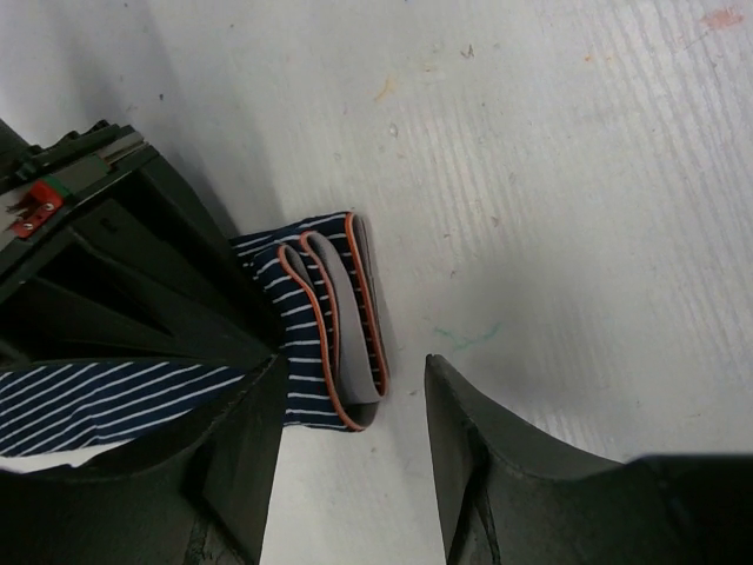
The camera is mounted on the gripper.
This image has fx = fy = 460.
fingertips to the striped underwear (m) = 0.21
